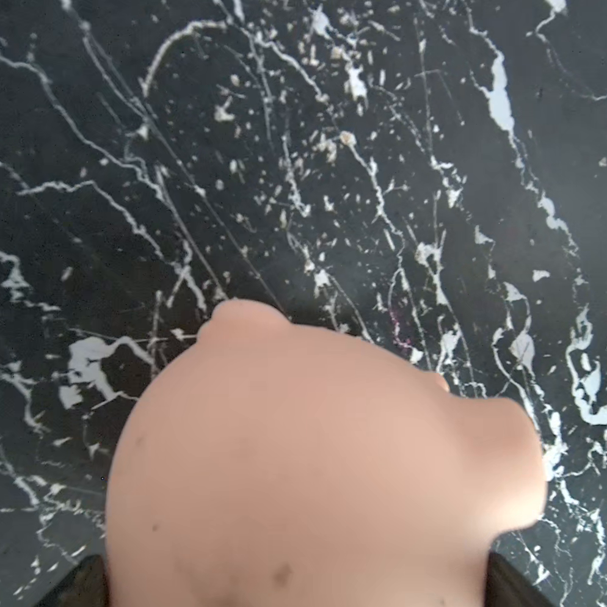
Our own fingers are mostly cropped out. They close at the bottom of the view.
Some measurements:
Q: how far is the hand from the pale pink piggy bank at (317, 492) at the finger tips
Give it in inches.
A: Close to 1.4 in.
